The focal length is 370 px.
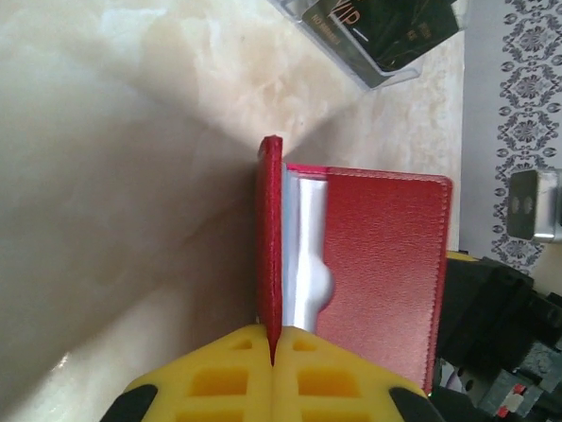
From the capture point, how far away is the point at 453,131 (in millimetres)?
455

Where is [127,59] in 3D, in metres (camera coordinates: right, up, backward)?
(-0.041, 0.040, -0.097)

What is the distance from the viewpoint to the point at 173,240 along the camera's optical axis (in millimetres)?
114

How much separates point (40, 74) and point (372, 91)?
197 millimetres

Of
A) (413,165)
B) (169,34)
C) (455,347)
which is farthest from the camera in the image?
(413,165)

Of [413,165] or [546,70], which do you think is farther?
[546,70]

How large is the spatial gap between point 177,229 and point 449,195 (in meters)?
0.116

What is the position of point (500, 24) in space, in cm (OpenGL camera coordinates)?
(29.1, 24.8, -49.6)

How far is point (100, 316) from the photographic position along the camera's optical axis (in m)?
0.096

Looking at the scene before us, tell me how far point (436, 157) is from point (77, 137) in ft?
1.222

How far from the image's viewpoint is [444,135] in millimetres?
413

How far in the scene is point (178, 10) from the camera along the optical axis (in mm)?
109

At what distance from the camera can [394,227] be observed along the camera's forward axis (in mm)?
164

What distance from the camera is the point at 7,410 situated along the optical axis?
7.9 centimetres

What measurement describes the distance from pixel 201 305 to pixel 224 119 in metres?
0.064

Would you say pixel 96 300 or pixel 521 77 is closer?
pixel 96 300

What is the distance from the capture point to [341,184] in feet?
0.530

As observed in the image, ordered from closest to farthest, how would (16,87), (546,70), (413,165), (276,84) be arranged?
(16,87) < (276,84) < (413,165) < (546,70)

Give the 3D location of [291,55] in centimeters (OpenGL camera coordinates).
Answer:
(0.4, 6.7, -15.9)

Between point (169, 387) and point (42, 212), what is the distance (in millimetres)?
50

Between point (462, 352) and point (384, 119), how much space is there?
0.152 meters

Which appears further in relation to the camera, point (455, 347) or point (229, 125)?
point (455, 347)

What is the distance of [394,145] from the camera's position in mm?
279
